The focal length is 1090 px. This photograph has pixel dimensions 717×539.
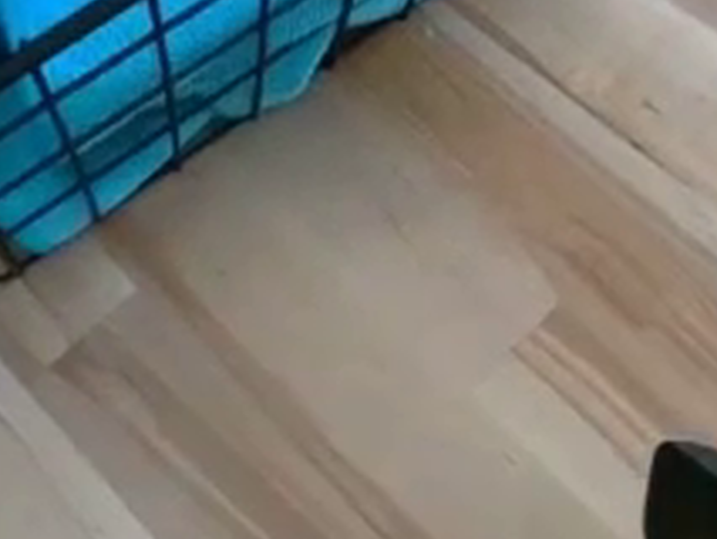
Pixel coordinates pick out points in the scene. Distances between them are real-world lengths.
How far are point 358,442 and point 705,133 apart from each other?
13.7 centimetres

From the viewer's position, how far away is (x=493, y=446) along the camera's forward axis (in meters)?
0.300

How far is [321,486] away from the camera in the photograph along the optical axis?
29.5 cm

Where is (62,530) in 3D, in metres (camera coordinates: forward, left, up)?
(0.290, 0.081, -0.072)

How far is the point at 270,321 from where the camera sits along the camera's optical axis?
0.314 meters

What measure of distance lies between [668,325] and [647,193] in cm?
4.0

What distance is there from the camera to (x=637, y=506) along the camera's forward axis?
29.3 centimetres

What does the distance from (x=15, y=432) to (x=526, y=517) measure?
142 mm

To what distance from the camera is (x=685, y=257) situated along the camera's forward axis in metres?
0.321

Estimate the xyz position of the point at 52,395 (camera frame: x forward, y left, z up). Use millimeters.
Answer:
(306, 88, -36)

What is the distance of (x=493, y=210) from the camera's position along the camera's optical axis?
1.075ft

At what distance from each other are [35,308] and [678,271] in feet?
0.604

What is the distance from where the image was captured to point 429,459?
29.8cm

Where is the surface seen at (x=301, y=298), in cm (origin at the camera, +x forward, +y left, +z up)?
(31.7, 1.7, -0.8)

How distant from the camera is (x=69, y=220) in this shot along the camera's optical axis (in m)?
0.309

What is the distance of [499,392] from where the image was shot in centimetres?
30.6

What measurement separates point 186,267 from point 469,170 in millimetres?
89

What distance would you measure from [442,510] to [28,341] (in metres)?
0.127
